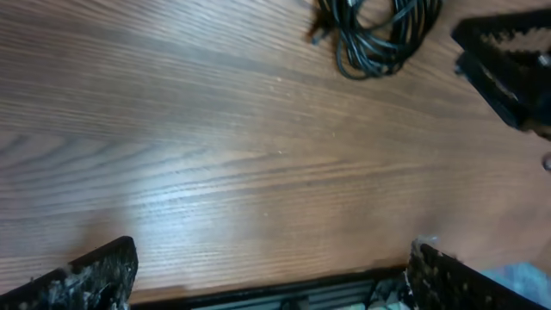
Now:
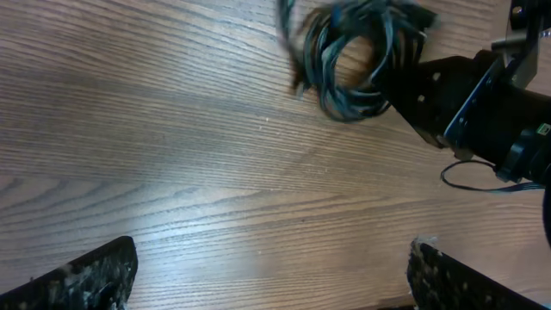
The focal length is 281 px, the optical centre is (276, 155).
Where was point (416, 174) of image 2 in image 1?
[417, 141]
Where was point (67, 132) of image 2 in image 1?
[74, 86]
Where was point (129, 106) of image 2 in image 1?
[139, 60]
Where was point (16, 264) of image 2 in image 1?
[25, 223]
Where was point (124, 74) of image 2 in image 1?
[134, 24]
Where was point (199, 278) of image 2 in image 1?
[207, 239]
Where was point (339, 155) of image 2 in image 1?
[347, 119]
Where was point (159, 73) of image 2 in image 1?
[171, 25]
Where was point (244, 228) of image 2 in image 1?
[252, 191]
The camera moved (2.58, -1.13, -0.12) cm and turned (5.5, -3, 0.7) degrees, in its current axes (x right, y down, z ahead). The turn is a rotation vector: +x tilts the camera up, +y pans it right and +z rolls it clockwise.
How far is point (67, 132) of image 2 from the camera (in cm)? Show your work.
Match in image 1: (74, 86)
Lens distortion: small
Corrected for the turn = (74, 86) rotated by (-5.5, 3, -0.7) degrees = (98, 118)
Disparity in x = 98 - 67 = 31 px
Pixels from centre = 98 - 276 = -178 px
Depth = (focal length × move right - pixels from centre × move ahead) / disparity = (281 × 2.58 - (-178) × (-0.12)) / 31 = (724.98 - 21.36) / 31 = 703.62 / 31 = 22.7 cm
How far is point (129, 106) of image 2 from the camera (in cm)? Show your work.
Match in image 1: (139, 60)
Lens distortion: small
Corrected for the turn = (139, 60) rotated by (-5.5, 3, -0.7) degrees = (159, 93)
Disparity in x = 159 - 129 = 30 px
Pixels from centre = 159 - 276 = -117 px
Depth = (focal length × move right - pixels from centre × move ahead) / disparity = (281 × 2.58 - (-117) × (-0.12)) / 30 = (724.98 - 14.04) / 30 = 710.94 / 30 = 23.7 cm
